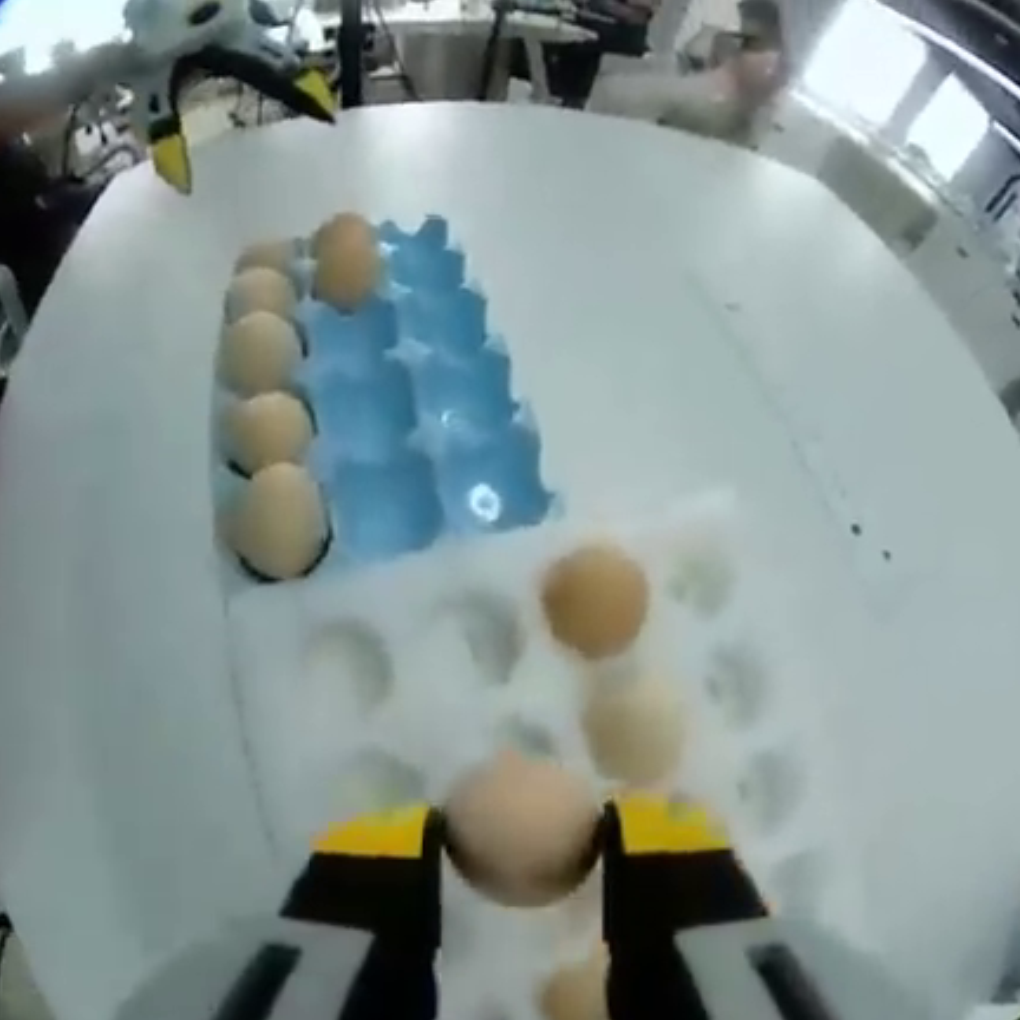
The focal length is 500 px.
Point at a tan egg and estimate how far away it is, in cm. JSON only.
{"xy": [593, 591], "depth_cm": 17.9}
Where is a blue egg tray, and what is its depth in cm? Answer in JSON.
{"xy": [426, 449], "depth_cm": 20.0}
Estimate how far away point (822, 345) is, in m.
0.349
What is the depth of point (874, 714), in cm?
23.5
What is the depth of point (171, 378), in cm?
22.5
